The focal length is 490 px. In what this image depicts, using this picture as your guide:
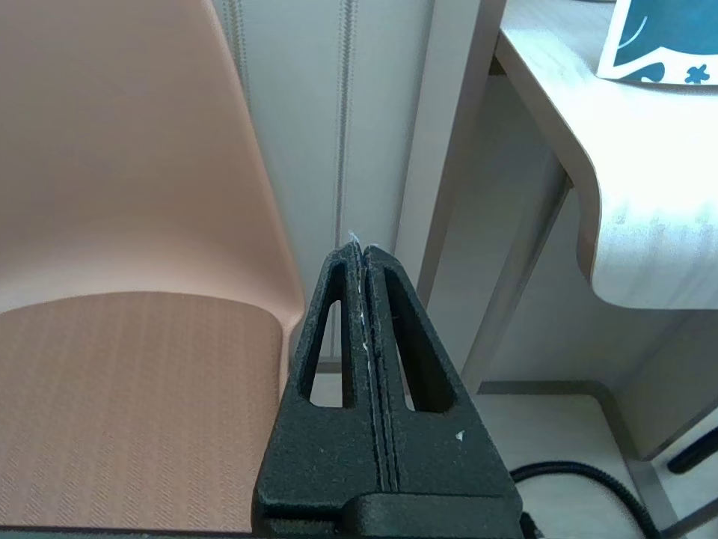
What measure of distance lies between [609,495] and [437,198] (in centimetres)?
82.2

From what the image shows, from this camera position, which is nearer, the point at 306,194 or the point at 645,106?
the point at 645,106

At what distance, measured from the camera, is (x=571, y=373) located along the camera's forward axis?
1.07 m

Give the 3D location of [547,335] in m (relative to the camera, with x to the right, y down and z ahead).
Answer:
(0.361, 0.127, 0.968)

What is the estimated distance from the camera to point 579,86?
287mm

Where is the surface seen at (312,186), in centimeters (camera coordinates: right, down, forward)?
(-5.5, -9.5, 56.1)

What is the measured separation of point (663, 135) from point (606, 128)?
2.7 centimetres

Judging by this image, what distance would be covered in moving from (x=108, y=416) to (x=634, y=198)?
0.44 m

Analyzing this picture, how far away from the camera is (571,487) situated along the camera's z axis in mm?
968

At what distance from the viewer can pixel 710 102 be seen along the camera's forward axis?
0.28m

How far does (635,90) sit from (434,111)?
18.5 cm

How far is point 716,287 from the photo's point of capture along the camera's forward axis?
0.25 meters

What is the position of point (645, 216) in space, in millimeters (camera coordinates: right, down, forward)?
(128, -24, 231)

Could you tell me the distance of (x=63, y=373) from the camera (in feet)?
1.51

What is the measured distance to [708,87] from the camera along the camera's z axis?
0.29 m

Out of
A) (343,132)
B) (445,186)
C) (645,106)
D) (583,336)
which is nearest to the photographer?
(645,106)

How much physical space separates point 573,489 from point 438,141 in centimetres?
82.9

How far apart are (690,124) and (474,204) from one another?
442 millimetres

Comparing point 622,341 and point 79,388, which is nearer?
point 79,388

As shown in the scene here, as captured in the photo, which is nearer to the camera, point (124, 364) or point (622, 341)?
point (124, 364)

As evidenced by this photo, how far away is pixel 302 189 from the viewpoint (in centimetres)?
56.5

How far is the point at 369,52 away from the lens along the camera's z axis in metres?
0.45

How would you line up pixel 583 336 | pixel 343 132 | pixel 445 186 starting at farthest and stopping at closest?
pixel 583 336
pixel 343 132
pixel 445 186
